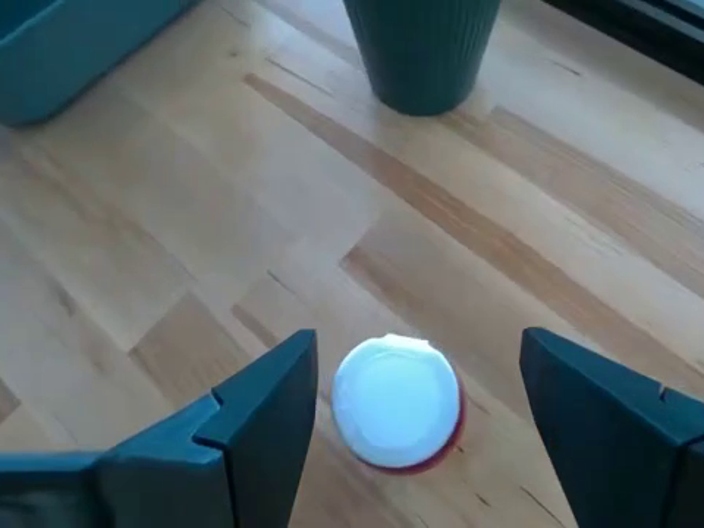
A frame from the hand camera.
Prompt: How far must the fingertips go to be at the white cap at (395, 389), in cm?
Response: Approximately 1.5 centimeters.

